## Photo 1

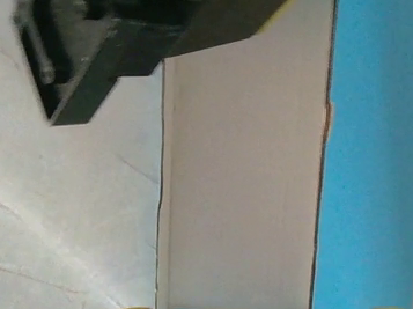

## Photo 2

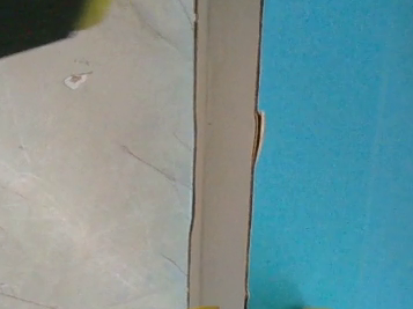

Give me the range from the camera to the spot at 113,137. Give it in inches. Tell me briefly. 7.6 in or so.
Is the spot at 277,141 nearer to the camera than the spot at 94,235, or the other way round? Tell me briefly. The spot at 277,141, I think.
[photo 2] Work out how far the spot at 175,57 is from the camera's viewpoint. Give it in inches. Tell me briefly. Depth: 7.4 in.
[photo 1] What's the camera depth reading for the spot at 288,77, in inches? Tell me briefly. Close to 9.8 in.
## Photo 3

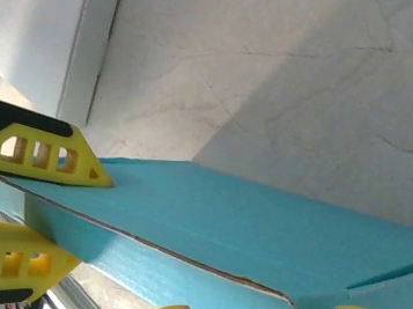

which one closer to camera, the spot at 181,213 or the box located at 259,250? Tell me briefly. Going with the box located at 259,250.
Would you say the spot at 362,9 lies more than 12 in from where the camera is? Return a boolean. False
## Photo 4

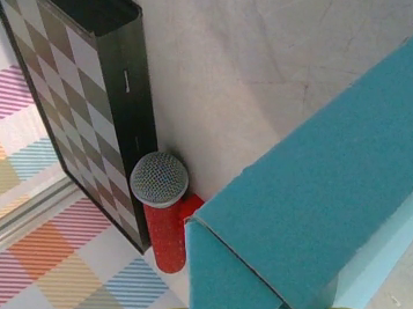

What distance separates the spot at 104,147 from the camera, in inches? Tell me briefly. Close to 17.6 in.
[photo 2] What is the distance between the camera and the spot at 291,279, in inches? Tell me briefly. Its depth is about 3.2 in.
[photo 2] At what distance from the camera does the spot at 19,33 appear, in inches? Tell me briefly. The spot at 19,33 sits about 2.8 in away.
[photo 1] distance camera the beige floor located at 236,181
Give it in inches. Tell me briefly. Close to 10.1 in.
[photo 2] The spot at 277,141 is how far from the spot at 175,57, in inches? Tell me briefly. I get 4.8 in.
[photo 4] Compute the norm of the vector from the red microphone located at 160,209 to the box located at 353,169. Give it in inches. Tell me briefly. Somewhere around 13.8 in.
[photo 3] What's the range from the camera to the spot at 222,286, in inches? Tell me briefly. Maybe 4.5 in.
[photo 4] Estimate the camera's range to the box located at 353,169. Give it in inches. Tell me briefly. Roughly 3.9 in.
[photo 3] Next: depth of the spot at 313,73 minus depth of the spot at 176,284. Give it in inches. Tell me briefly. The gap is 5.1 in.
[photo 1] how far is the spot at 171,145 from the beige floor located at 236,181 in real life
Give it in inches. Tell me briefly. I get 1.6 in.
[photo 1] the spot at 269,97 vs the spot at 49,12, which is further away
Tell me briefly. the spot at 269,97
